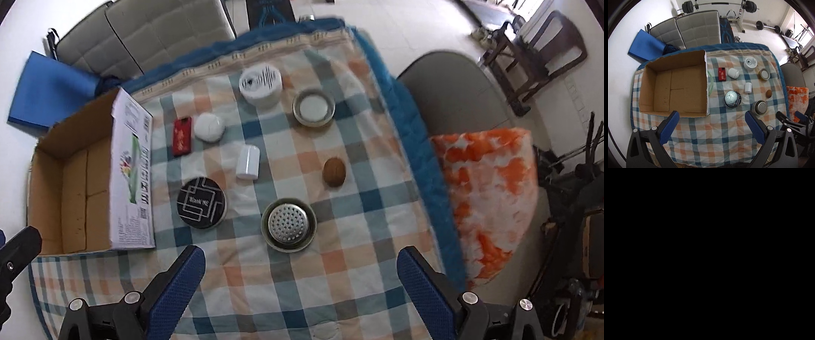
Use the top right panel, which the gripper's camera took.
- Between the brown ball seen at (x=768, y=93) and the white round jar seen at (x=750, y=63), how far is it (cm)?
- 18.0 centimetres
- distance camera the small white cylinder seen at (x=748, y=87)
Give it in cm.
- 34.3 centimetres
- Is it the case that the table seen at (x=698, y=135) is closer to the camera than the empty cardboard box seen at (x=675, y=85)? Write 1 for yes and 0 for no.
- 1
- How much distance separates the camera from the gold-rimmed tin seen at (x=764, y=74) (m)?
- 0.354 metres
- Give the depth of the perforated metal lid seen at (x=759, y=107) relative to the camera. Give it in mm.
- 290 millimetres
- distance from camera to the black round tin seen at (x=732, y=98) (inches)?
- 13.0 inches
